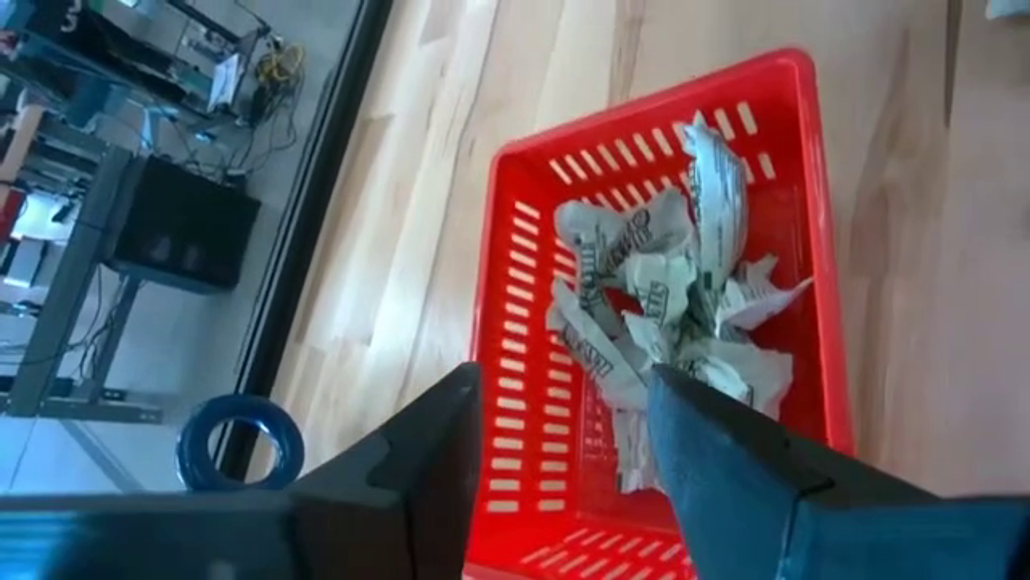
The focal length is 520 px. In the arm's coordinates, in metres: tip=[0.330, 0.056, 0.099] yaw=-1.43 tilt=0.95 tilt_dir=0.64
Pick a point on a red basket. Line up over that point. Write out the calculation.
Red basket: pixel (559, 526)
Where the gripper would land: (704, 449)
Offset right in the image: about -0.054 m
Offset up in the image: about -0.024 m
Image right, in the arm's axes = (cos(yaw), sin(yaw)) = (cos(-1.43), sin(-1.43)) = (0.140, -0.990)
Image up, in the arm's axes = (-sin(yaw), cos(yaw)) = (0.990, 0.140)
Move = offset right * image right + offset up * image up = -0.054 * (0.140, -0.990) + (-0.024) * (0.990, 0.140) = (-0.031, 0.050) m
Target = tip + move = (0.330, 0.056) + (-0.031, 0.050) = (0.299, 0.106) m
Distance to move = sqrt((-0.031)^2 + 0.050^2) = 0.059 m
Lined up to begin with (within 0.02 m)? 0.059 >= 0.02, so no
